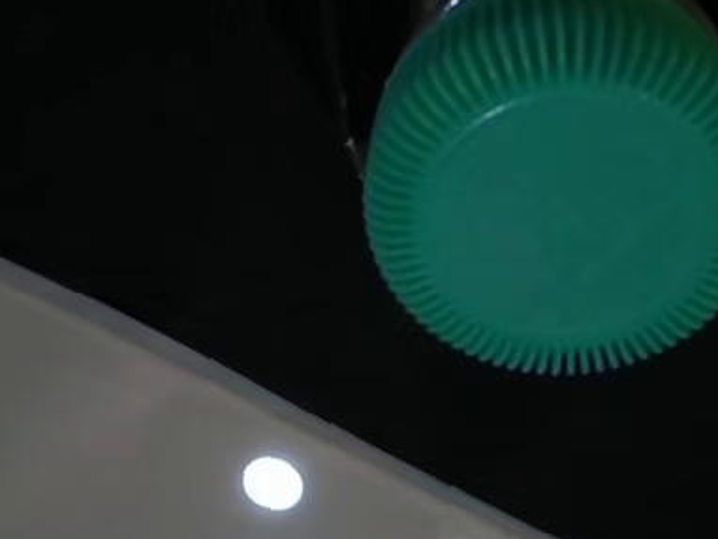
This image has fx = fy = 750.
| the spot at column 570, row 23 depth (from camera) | 6.2 cm |
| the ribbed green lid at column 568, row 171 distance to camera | 6.4 cm |
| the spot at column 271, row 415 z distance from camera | 65.6 cm |
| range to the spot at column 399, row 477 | 65.8 cm |
